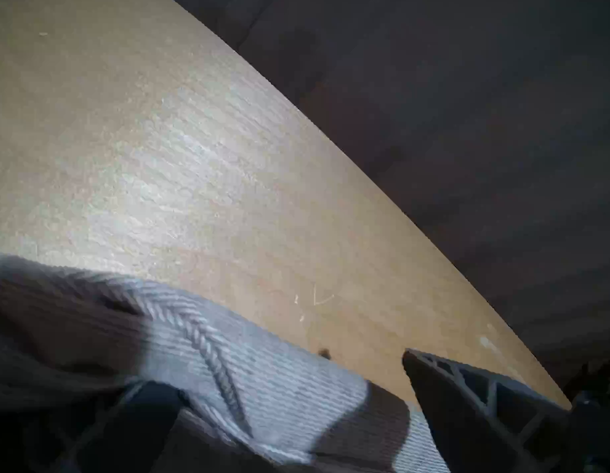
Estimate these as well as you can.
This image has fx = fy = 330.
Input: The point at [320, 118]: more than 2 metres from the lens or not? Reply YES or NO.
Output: NO.
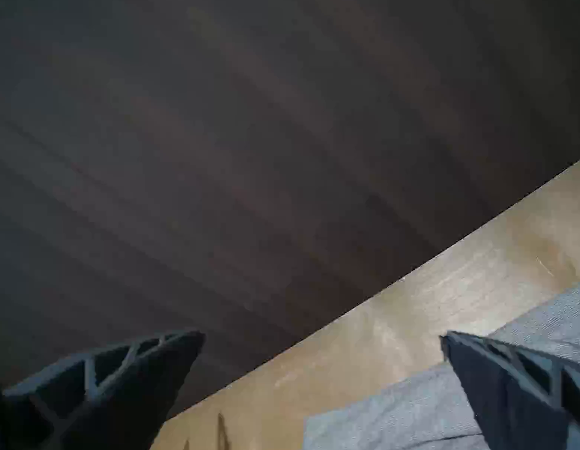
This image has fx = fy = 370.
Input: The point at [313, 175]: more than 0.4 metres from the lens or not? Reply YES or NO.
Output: YES.
